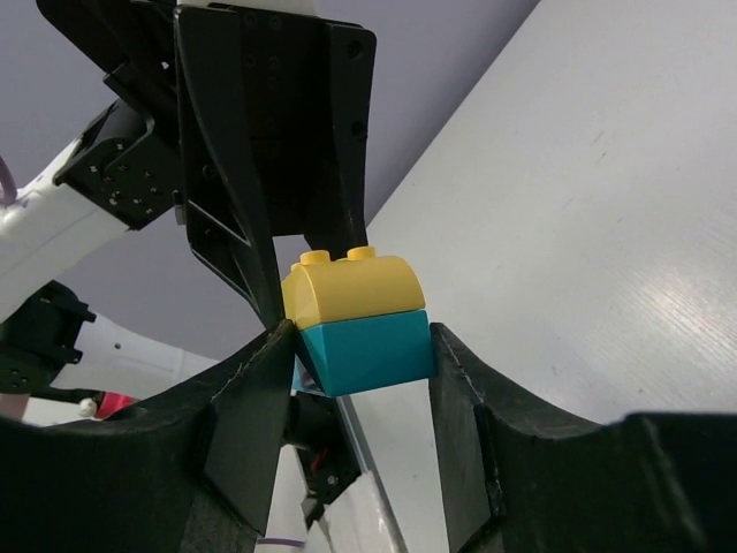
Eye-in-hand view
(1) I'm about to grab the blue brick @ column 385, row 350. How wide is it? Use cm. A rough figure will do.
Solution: 2cm
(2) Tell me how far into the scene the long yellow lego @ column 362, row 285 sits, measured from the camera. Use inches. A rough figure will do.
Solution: 5in
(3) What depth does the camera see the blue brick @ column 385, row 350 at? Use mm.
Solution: 123mm
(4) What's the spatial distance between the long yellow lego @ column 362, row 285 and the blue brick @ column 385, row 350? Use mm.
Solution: 19mm
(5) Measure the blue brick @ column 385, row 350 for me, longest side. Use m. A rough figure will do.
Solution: 0.03m
